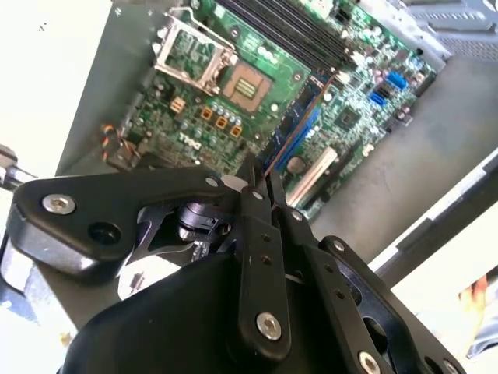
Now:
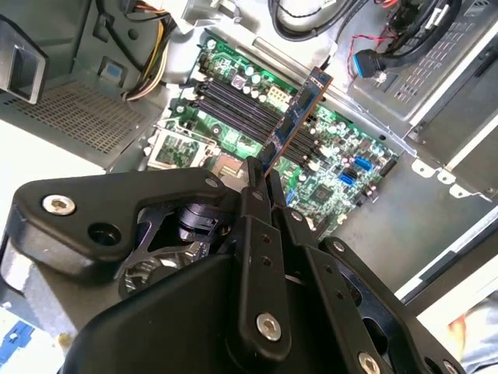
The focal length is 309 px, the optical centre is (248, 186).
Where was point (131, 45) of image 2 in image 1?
out of view
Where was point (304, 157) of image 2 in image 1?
[332, 69]
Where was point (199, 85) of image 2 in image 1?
out of view
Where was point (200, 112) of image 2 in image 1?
[218, 8]
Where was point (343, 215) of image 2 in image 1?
[369, 145]
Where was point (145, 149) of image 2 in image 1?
[154, 45]
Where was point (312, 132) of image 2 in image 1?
[343, 35]
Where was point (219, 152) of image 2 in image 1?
[236, 61]
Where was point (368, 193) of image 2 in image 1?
[400, 116]
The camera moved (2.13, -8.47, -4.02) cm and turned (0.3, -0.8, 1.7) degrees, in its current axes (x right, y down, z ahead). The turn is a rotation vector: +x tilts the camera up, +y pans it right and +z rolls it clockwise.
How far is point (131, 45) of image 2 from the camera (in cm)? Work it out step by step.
Match in image 1: out of view, so can't triangulate
Depth by eye ≈ 30.4 cm
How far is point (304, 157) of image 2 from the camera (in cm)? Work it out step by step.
Match in image 1: (332, 69)
Lens distortion: small
Corrected for the turn = (332, 69) rotated by (-0.3, 0.8, -1.7) degrees = (333, 68)
Disparity in y = 68 − 157 = -89 px
Pixels from centre = 68 − 186 = -118 px
Depth = (focal length × move down − pixels from centre × move ahead) ÷ disparity = (309 × (-8.47) − (-118) × (-4.02)) ÷ (-89) = (-2617.23 − 474.36) ÷ (-89) = -3091.59 ÷ (-89) = 34.7 cm
